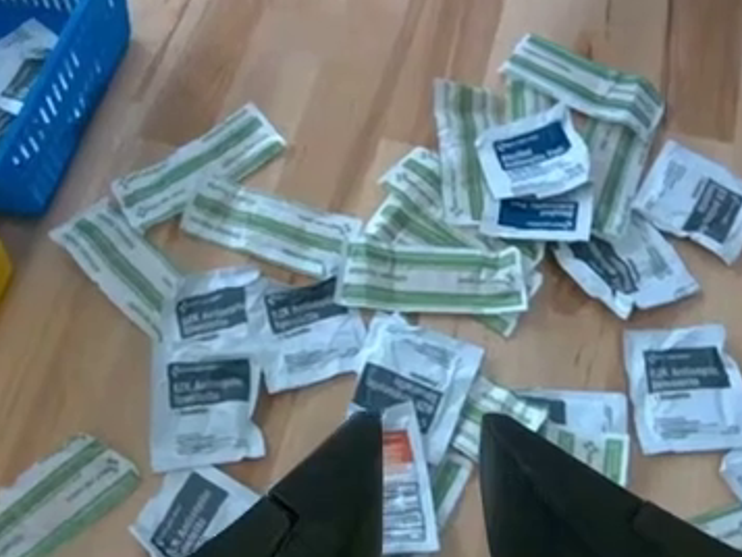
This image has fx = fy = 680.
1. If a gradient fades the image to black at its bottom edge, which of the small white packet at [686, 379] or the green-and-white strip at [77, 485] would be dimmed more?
The green-and-white strip
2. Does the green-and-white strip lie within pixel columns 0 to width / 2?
Yes
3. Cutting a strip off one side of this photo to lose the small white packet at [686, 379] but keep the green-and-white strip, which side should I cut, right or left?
Right
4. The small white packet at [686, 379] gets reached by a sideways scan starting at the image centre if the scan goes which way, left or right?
Right
